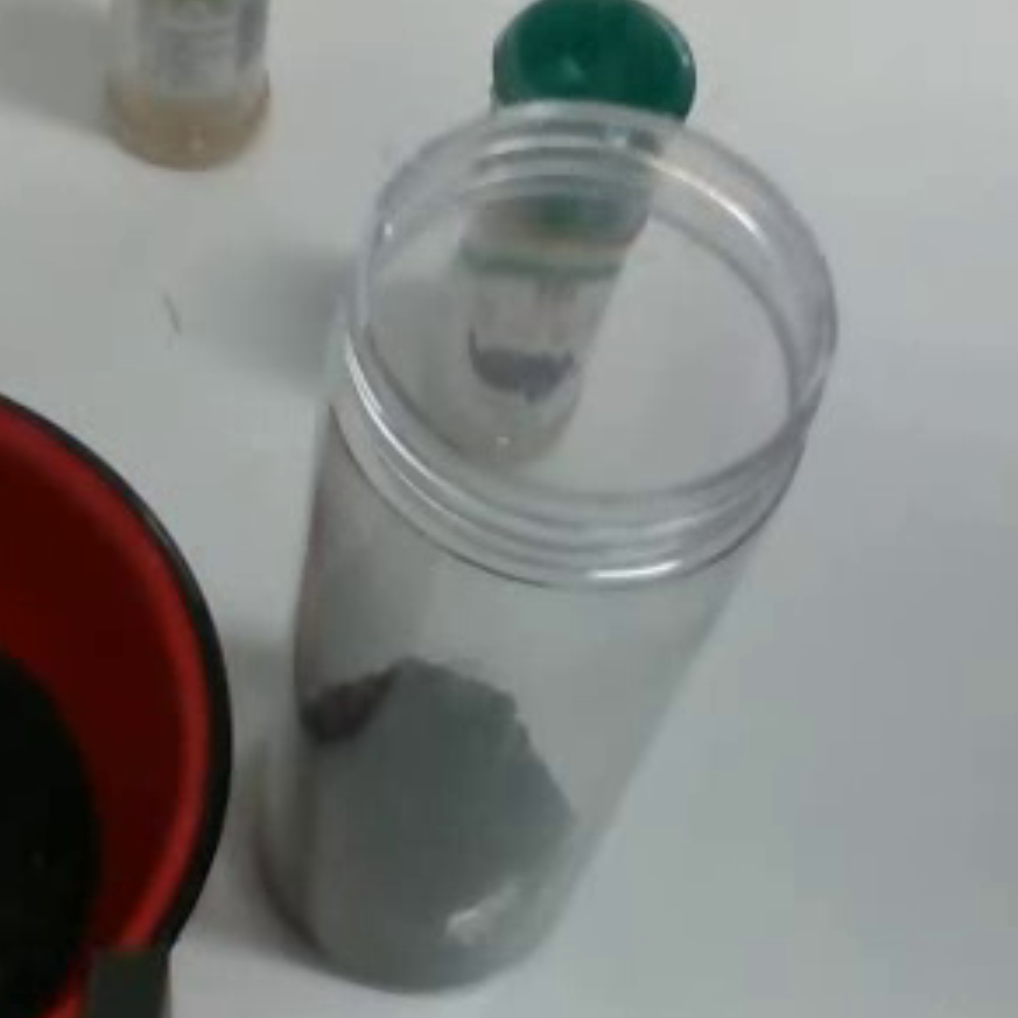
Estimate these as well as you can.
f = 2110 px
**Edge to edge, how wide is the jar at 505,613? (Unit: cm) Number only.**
5.8

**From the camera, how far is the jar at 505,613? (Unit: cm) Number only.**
27.7

